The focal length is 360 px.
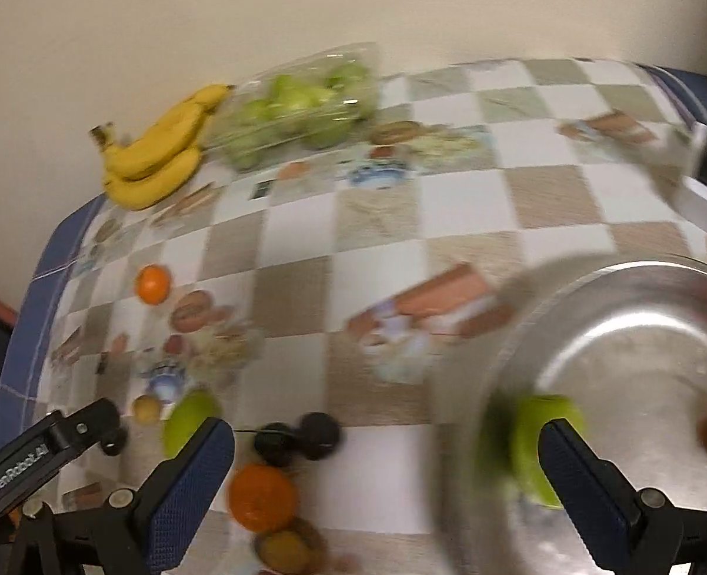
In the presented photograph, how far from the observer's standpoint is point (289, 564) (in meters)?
0.151

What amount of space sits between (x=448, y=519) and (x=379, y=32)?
451 millimetres

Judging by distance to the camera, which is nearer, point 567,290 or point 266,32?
point 567,290

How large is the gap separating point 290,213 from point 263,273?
58 millimetres

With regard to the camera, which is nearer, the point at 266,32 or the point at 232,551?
the point at 232,551

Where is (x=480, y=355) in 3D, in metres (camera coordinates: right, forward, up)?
(0.072, 0.194, -0.038)

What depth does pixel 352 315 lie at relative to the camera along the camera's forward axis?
23.4 centimetres

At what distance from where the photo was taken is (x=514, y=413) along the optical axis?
0.162m

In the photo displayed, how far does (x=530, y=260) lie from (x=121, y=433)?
0.345 m

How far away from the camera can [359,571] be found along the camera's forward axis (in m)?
0.153

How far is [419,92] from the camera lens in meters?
0.342

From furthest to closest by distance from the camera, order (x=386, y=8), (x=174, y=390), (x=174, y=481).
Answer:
(x=386, y=8) > (x=174, y=390) > (x=174, y=481)

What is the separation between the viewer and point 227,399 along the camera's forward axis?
9.25 inches

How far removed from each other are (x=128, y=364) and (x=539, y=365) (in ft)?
1.111

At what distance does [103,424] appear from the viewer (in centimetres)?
14.8

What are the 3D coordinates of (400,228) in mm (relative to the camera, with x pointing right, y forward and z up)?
(33, 255, 42)

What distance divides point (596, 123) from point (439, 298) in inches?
9.12

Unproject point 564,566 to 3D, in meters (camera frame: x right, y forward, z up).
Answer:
(0.105, 0.118, -0.140)

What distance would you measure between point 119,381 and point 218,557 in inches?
7.64

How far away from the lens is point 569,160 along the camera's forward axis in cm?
24.0

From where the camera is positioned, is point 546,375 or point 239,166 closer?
point 546,375

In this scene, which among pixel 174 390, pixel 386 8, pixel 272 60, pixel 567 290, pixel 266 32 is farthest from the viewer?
pixel 272 60

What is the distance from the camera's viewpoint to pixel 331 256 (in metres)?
0.264
